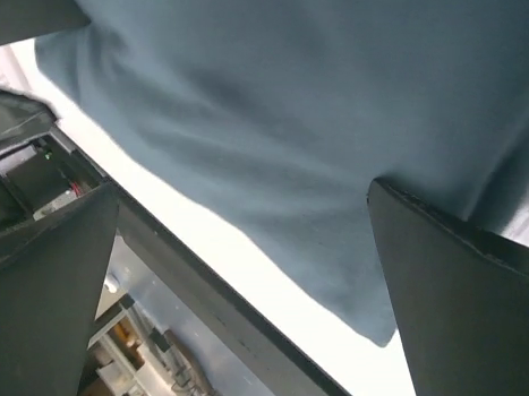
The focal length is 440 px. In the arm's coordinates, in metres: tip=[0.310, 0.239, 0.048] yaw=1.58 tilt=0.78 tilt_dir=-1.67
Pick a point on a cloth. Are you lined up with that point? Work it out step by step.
Cloth: pixel (309, 31)
Spot straight below the gripper: (306, 139)
Offset right in the picture ~ -0.006 m
Offset up in the picture ~ 0.044 m
Picture right, in the arm's axes = (cos(yaw), sin(yaw)) = (cos(1.58), sin(1.58)) = (-0.009, 1.000)
Picture up, in the arm's axes = (-sin(yaw), cos(yaw)) = (-1.000, -0.009)
Move = offset right * picture right + offset up * picture up = -0.006 * (-0.009, 1.000) + 0.044 * (-1.000, -0.009) = (-0.044, -0.006) m
Target = tip + move = (0.310, 0.239) + (-0.044, -0.006) = (0.266, 0.233) m
Length of the move = sqrt((-0.044)**2 + (-0.006)**2) = 0.044 m
Lined up (within 0.02 m)? 0.044 >= 0.02, so no
